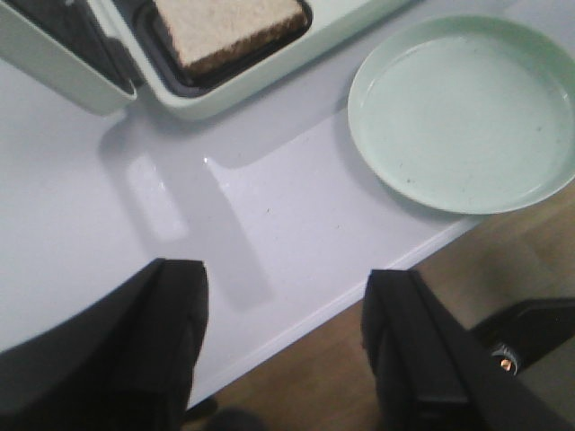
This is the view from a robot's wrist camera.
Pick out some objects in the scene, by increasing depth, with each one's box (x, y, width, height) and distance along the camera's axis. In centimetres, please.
- bread slice: [155, 0, 152, 75]; 35.5 cm
- light green plate: [349, 16, 226, 198]; 36.4 cm

